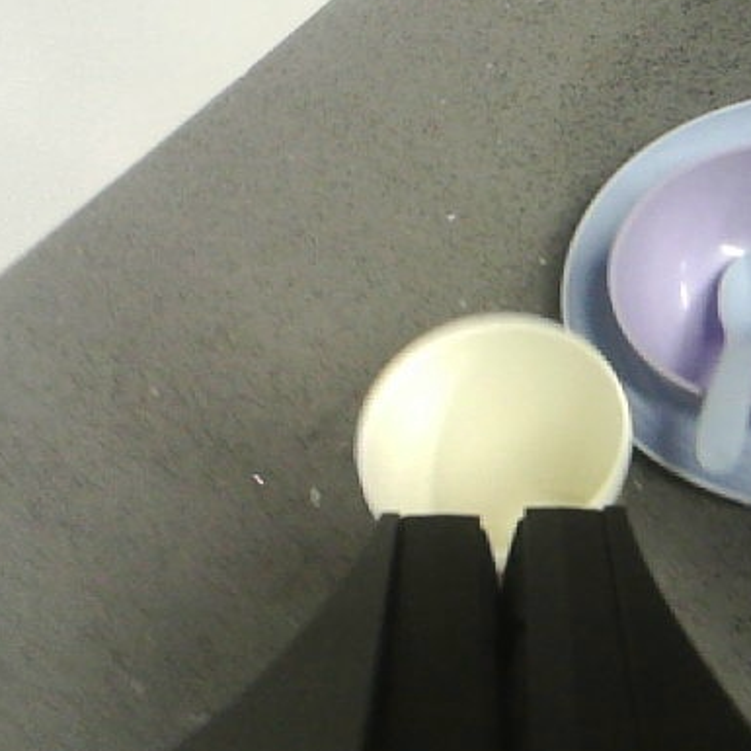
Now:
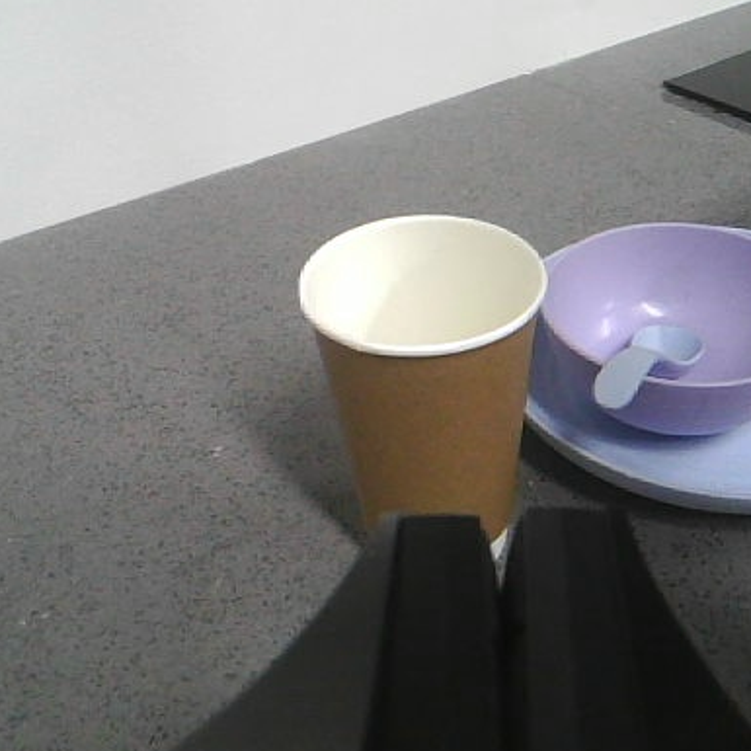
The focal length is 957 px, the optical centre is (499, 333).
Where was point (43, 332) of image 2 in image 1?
[109, 365]
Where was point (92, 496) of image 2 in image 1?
[217, 570]
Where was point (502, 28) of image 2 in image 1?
out of view
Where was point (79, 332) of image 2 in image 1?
[142, 358]
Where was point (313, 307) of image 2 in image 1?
[381, 475]
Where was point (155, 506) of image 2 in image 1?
[278, 572]
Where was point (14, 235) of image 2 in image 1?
[39, 236]
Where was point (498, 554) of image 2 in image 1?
hidden
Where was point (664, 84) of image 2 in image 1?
out of view
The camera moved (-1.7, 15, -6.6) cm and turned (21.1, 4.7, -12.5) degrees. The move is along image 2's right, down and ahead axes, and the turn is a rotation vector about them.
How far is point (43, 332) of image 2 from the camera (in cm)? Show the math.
Same point in image 1: (109, 365)
Lens distortion: small
Corrected for the turn = (109, 365) rotated by (-21.1, -4.7, 12.5) degrees = (-55, 637)
Shift in y = 637 - 332 = 305 px
Pixels from centre = 637 - 333 = 304 px
Depth = (focal length * move down - pixels from centre * move ahead) / shift = (957 * 15 - 304 * (-6.6)) / 305 = (14355 - (-2006.4)) / 305 = 16361.4 / 305 = 53.6 cm
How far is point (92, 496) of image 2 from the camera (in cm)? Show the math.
Same point in image 1: (217, 570)
Lens distortion: small
Corrected for the turn = (217, 570) rotated by (-21.1, -4.7, 12.5) degrees = (-26, 919)
Shift in y = 919 - 496 = 423 px
Pixels from centre = 919 - 333 = 586 px
Depth = (focal length * move down - pixels from centre * move ahead) / shift = (957 * 15 - 586 * (-6.6)) / 423 = (14355 - (-3867.6)) / 423 = 18222.6 / 423 = 43.1 cm
